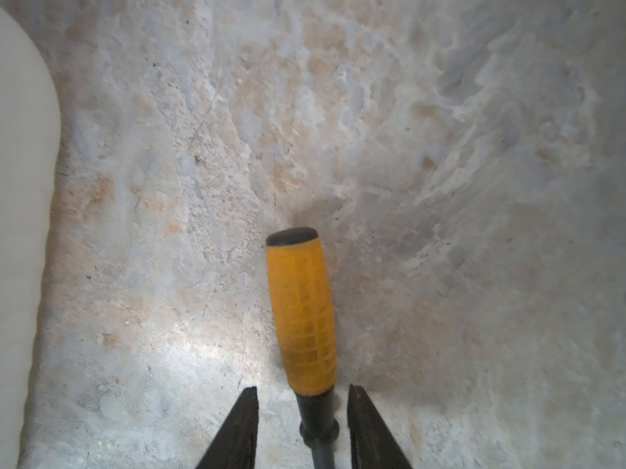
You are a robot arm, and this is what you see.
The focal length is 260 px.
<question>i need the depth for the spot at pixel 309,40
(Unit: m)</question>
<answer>0.100</answer>
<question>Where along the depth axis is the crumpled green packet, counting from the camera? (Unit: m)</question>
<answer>Can't see any crumpled green packet.</answer>
